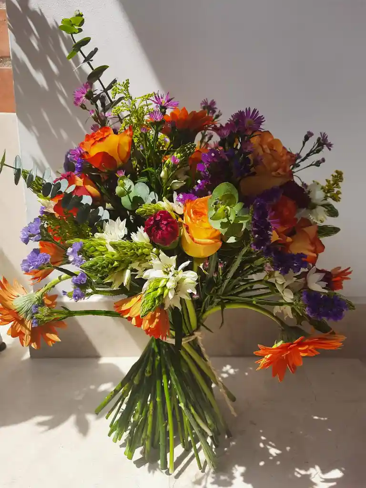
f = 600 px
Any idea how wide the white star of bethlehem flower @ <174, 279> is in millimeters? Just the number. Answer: 55
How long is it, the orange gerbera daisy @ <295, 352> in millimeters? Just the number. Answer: 95
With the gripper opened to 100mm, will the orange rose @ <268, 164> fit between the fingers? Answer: Yes
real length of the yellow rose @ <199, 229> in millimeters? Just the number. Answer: 56
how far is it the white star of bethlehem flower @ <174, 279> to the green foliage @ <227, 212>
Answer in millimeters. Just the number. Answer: 88
